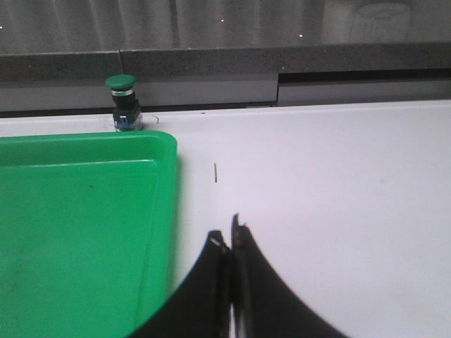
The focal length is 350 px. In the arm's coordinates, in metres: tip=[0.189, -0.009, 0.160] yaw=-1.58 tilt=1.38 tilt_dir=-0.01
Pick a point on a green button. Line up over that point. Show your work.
Green button: at (120, 82)
Spot straight below the gripper: below the image
Gap right in the image ≈ -0.135 m
Gap up in the image ≈ 0.343 m
Image right, in the arm's axes = (cos(yaw), sin(yaw)) = (cos(-1.58), sin(-1.58)) = (-0.009, -1.000)
Image up, in the arm's axes = (-sin(yaw), cos(yaw)) = (1.000, -0.009)
Move = gap right × image right + gap up × image up = -0.135 × (-0.009, -1.000) + 0.343 × (1.000, -0.009) = (0.344, 0.132) m
Goal = tip + move = (0.189, -0.009) + (0.344, 0.132) = (0.533, 0.123) m
Distance to move = √(0.344² + 0.132²) = 0.368 m
Lined up before the move (within 0.02 m)? 0.368 ≥ 0.02, so no
